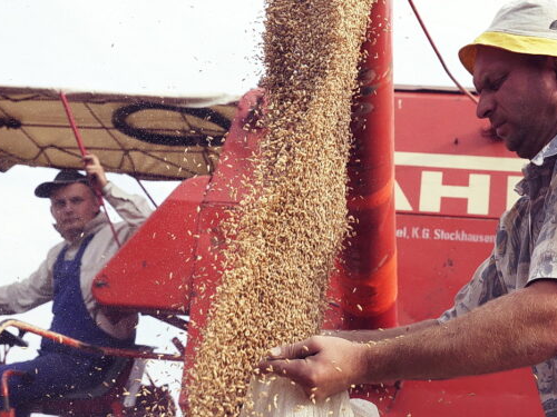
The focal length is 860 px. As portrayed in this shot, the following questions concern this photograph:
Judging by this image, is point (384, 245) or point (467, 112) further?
point (467, 112)

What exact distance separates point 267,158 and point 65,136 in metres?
3.29

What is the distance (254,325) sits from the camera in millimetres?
1851

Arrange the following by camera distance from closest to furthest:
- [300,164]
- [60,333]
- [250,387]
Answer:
[250,387] < [300,164] < [60,333]

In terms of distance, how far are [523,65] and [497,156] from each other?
1.98 m

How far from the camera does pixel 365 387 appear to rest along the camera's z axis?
3235mm

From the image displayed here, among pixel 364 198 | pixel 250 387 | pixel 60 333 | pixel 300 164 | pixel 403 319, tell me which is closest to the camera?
pixel 250 387

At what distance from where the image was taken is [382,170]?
2.55 m

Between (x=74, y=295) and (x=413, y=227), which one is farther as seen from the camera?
(x=74, y=295)

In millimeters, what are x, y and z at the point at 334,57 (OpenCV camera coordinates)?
(143, -386, 2197)

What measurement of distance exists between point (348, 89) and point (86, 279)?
2.55m

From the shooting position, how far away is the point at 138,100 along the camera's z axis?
4.71 m

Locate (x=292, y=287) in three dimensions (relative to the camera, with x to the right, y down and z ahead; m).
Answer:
(0.03, 0.19, 2.03)

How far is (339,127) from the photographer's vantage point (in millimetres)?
2296

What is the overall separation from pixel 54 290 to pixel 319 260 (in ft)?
9.27

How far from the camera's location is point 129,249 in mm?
3148

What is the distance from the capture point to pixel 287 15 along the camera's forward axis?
2.28 metres

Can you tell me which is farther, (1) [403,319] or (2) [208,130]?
(2) [208,130]

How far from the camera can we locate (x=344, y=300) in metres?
2.99

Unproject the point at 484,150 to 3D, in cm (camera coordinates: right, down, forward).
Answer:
(92, -26, 383)

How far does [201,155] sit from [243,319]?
3.53m

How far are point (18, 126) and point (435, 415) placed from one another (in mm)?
3017

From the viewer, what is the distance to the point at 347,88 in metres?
2.28
